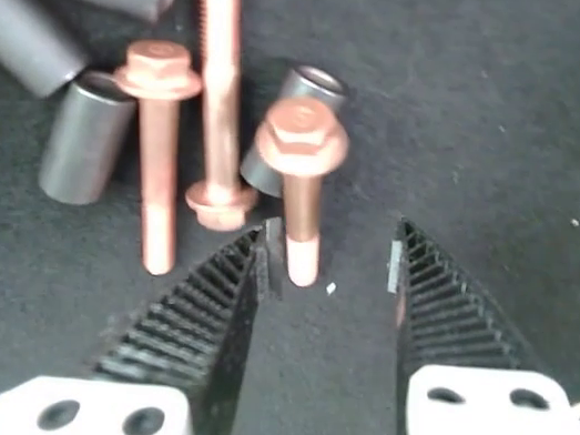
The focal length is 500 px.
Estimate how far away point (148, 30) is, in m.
0.13
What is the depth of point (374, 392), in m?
0.20
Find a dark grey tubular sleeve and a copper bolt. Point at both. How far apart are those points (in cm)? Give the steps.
Dark grey tubular sleeve: at (94, 115), depth ≈ 12.6 cm
Copper bolt: at (156, 74), depth ≈ 12.0 cm
Gap in the image plane ≈ 2.0 cm
Depth gap = 12.6 − 12.0 = 0.6 cm
Total distance = √(gap in the image plane² + depth gap²) = √(2.0² + 0.6²) = 2.1 cm
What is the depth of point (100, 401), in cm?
7.2
